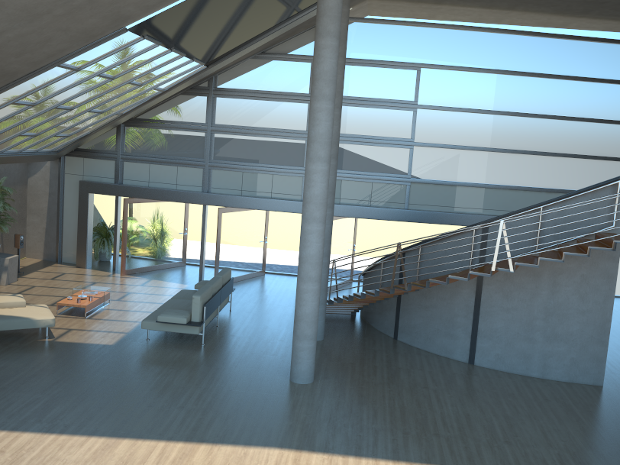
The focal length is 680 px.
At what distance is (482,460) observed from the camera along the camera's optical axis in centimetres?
850

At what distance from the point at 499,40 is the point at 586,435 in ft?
32.7

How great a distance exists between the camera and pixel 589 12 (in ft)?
50.2

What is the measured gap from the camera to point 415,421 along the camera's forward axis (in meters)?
9.51

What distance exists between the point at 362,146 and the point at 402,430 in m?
8.59

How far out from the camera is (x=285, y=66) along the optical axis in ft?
53.3

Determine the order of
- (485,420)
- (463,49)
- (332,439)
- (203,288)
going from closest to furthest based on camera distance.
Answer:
(332,439)
(485,420)
(203,288)
(463,49)

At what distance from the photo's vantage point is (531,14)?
1595 cm

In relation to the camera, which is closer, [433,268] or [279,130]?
[433,268]

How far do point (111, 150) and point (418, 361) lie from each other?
388 inches

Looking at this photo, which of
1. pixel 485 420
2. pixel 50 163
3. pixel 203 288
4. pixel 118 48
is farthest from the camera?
pixel 50 163

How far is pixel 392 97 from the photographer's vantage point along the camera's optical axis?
16.2 metres

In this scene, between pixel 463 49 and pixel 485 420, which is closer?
pixel 485 420

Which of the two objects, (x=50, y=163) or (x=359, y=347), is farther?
(x=50, y=163)

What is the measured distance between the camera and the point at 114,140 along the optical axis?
17.4 meters

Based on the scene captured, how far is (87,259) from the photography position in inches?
697

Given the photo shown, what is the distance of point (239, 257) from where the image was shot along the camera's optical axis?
17441 mm

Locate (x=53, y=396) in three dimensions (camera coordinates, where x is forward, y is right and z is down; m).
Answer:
(9.46, -3.55, 2.27)

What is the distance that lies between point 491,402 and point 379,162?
7413mm

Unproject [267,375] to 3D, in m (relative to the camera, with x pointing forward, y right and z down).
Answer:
(10.91, -0.68, 2.29)

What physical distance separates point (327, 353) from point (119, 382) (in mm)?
3760

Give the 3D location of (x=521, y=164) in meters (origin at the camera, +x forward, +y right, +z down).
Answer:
(16.52, 5.17, -1.67)

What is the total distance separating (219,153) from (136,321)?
17.0ft
